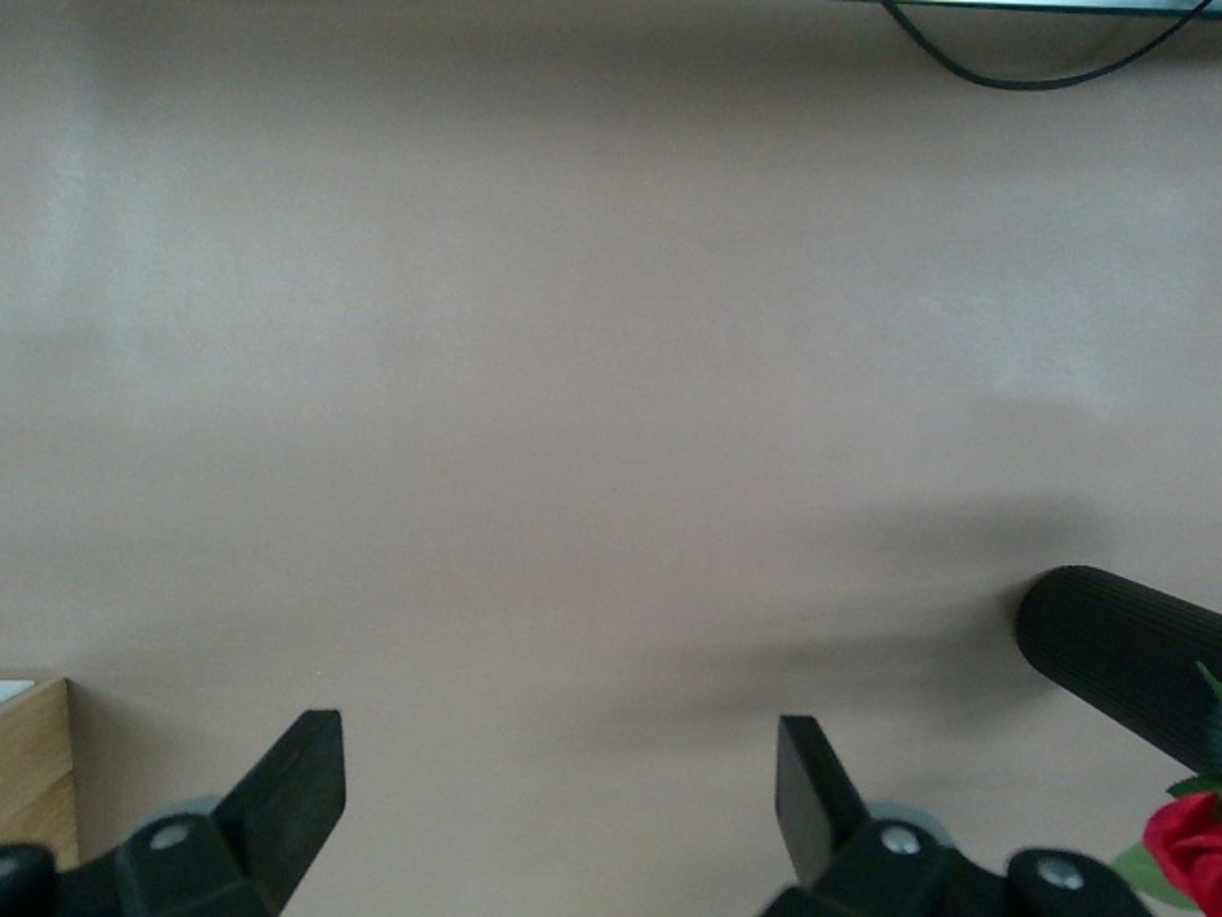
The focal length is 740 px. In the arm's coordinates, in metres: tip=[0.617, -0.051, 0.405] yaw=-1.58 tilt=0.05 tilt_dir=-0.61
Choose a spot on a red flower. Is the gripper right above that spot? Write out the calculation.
Red flower: pixel (1180, 839)
Going straight down, the gripper lands at: (582, 499)
Gap right in the picture ≈ 0.251 m
Gap up in the picture ≈ -0.112 m
Picture right, in the arm's axes = (cos(yaw), sin(yaw)) = (cos(-1.58), sin(-1.58)) = (-0.009, -1.000)
Picture up, in the arm's axes = (-sin(yaw), cos(yaw)) = (1.000, -0.009)
Move = gap right × picture right + gap up × picture up = 0.251 × (-0.009, -1.000) + (-0.112) × (1.000, -0.009) = (-0.114, -0.250) m
New position = tip + move = (0.617, -0.051) + (-0.114, -0.250) = (0.503, -0.301) m
Distance to move = √((-0.114)² + (-0.250)²) = 0.275 m
Lined up (within 0.02 m)? 0.275 ≥ 0.02, so no
